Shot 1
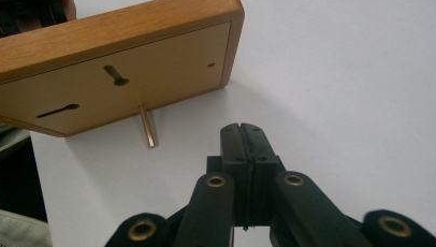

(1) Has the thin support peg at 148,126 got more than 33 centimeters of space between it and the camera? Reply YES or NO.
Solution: NO
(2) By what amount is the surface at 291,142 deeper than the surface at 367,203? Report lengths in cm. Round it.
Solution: 3
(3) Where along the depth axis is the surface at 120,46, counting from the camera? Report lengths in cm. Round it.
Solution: 13
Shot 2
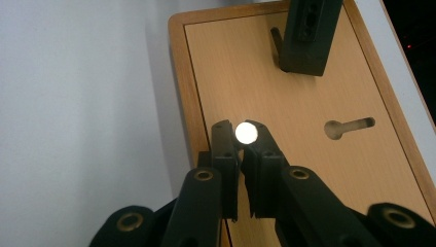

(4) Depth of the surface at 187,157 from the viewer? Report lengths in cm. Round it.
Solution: 12
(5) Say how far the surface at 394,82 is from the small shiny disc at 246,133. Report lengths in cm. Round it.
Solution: 33
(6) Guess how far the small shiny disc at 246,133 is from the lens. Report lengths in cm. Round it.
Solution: 9
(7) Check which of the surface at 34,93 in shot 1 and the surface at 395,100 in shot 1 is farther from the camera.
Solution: surface at 395,100 in shot 1
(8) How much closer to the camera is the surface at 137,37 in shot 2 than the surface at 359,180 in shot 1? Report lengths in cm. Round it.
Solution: 5
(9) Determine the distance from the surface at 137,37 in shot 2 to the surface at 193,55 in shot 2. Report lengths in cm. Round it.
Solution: 4
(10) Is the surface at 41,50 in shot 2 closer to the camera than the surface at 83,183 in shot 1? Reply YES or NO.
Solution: YES
